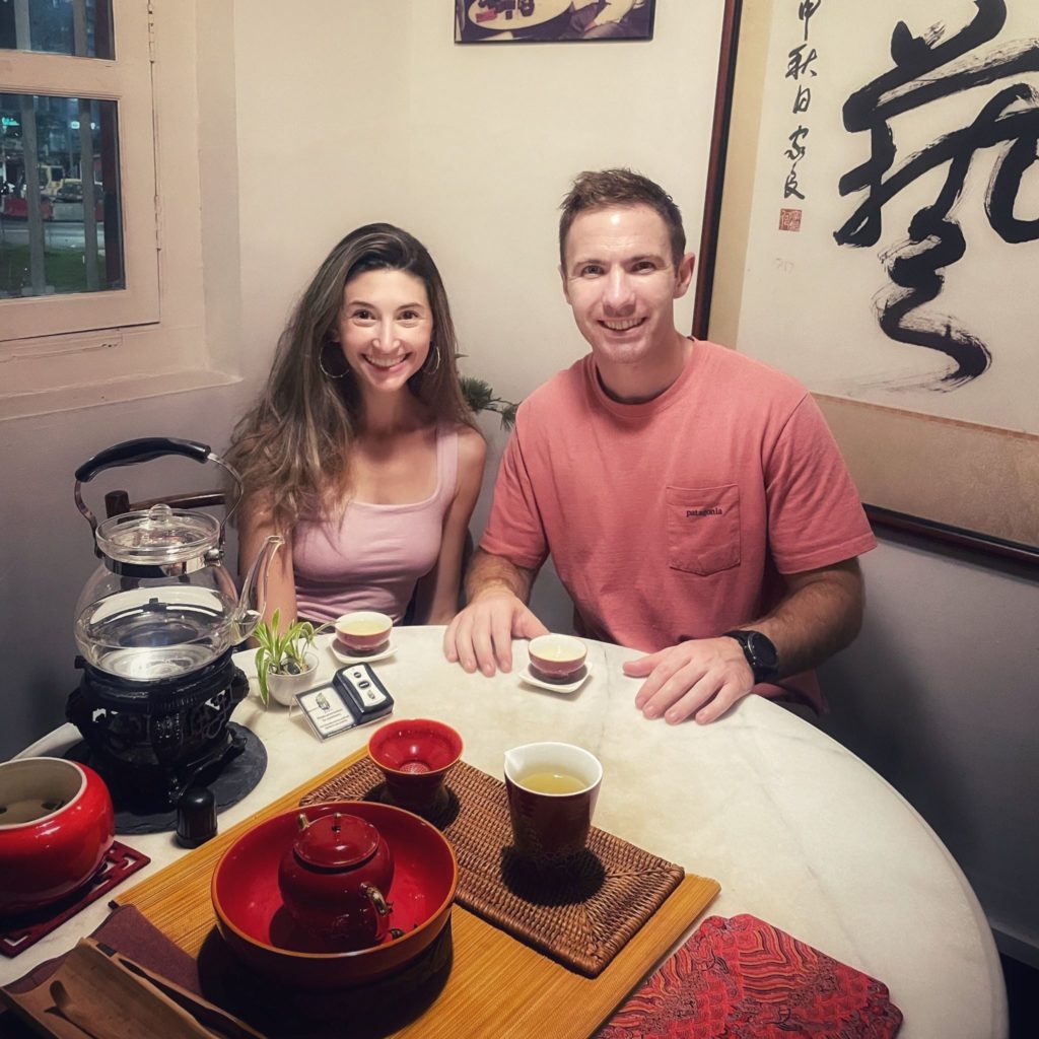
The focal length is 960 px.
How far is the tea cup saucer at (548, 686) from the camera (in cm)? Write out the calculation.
Endpoints: (519, 679), (591, 678)
Physical size ≈ 10.4 cm
Apparent size = √((591 - 519)² + (679 - 678)²) = 72 px
Distance from the camera = focal length × physical size / apparent size = 960 × 10.4 / 72 = 138.7 cm
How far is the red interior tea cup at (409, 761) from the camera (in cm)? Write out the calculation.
Endpoints: (423, 718), (424, 815)
Physical size ≈ 11.3 cm
Apparent size = √((424 - 423)² + (815 - 718)²) = 97 px
Distance from the camera = focal length × physical size / apparent size = 960 × 11.3 / 97 = 111.8 cm
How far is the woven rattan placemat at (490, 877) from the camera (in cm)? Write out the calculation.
Endpoints: (333, 776), (641, 928)
Physical size ≈ 35.3 cm
Apparent size = √((641 - 333)² + (928 - 776)²) = 343 px
Distance from the camera = focal length × physical size / apparent size = 960 × 35.3 / 343 = 98.8 cm
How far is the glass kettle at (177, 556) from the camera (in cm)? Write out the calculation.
Endpoints: (163, 437), (163, 681)
Physical size ≈ 30.6 cm
Apparent size = 681 - 437 = 244 px
Distance from the camera = focal length × physical size / apparent size = 960 × 30.6 / 244 = 120.4 cm
